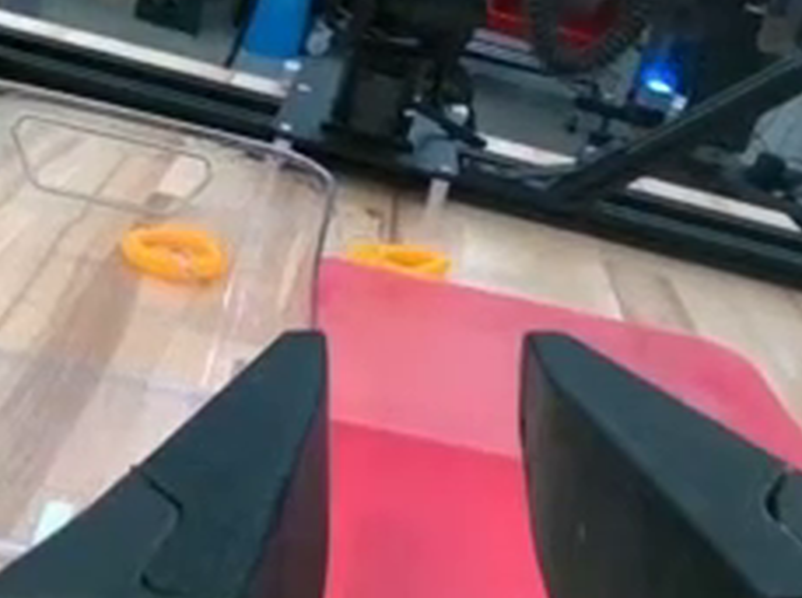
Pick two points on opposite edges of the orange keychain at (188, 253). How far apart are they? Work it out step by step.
Physical size: about 5.3 cm
Edge pixels: (124, 253), (225, 253)
Apparent size = 225 - 124 = 101 px
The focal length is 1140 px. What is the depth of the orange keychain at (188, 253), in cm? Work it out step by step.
Distance = focal length * physical size / apparent size = 1140 * 5.3 / 101 = 59.8 cm
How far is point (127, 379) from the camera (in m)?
0.46
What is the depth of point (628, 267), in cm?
76.9
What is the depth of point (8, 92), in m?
0.74
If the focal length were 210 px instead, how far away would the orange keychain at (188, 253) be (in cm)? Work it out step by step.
Distance = focal length * physical size / apparent size = 210 * 5.3 / 101 = 11.0 cm
